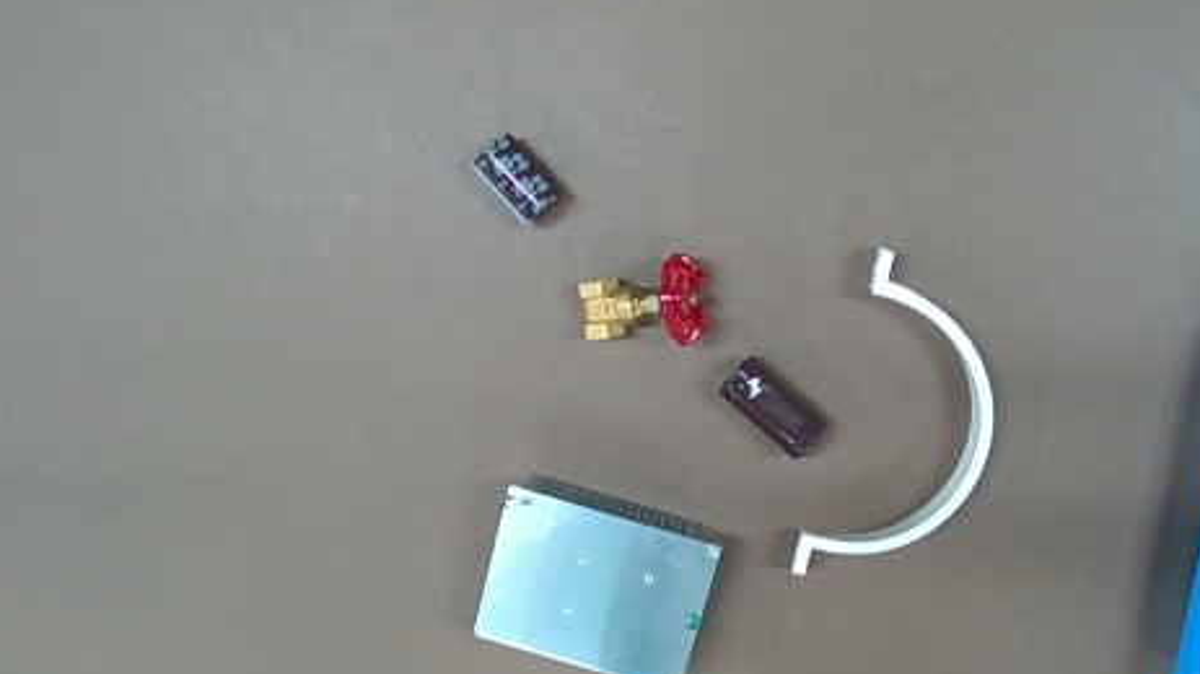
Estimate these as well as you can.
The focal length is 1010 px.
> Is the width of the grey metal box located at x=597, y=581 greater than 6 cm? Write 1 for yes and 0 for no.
1
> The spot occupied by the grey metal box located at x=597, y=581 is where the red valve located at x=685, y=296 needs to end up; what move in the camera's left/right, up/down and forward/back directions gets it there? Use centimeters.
left: 5.2, down: 16.4, forward: 3.6
